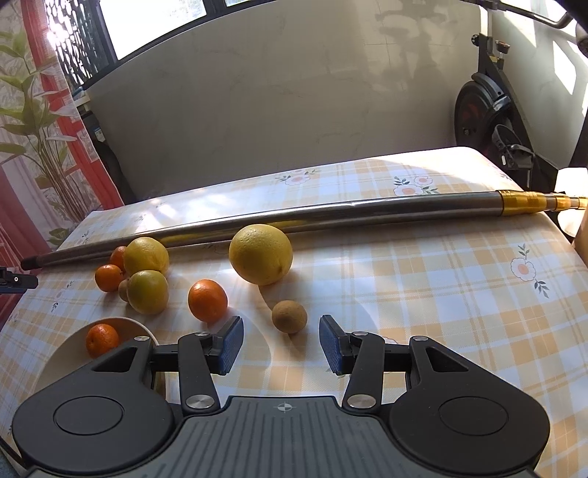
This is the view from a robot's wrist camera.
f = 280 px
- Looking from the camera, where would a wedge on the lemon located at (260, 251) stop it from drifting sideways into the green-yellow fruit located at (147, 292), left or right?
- Left.
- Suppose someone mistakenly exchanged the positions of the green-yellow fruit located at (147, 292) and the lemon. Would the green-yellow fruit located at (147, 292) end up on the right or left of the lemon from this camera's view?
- Right.
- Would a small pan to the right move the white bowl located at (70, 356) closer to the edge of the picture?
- Yes.
